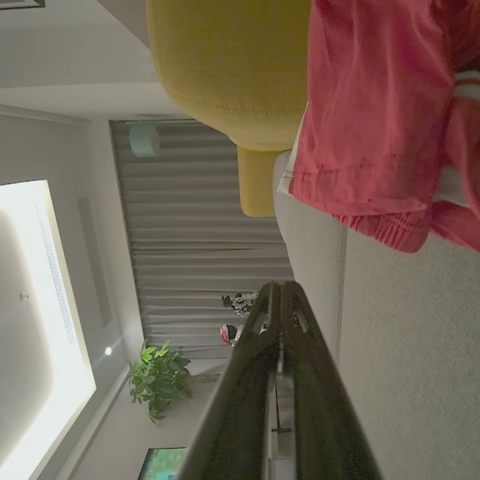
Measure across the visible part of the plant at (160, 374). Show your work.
Actual span ≈ 70.8 cm
Endpoints: (133, 397), (183, 357)
Apparent span = sqrt((183 - 133)^2 + (397 - 357)^2) = 64 px
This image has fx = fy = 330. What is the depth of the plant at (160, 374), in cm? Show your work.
Distance from the camera = focal length * actual span / apparent span = 330 * 70.8 / 64 = 365.1 cm
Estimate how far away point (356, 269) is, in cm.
37.8
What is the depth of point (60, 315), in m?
3.086
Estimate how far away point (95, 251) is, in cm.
376.4
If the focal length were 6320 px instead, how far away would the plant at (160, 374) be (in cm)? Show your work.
Distance from the camera = focal length * actual span / apparent span = 6320 * 70.8 / 64 = 6991.5 cm
